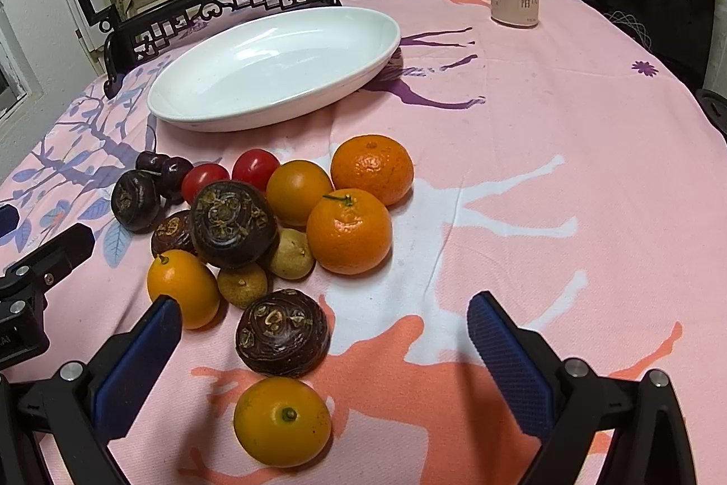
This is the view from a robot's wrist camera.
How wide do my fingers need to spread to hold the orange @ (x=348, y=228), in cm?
3.9 cm

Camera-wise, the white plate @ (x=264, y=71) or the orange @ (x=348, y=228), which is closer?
The orange

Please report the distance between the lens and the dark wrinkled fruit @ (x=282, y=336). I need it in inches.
5.1 in

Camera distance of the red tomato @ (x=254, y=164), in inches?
8.0 in

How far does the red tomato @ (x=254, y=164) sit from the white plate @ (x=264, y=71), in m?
0.179 m

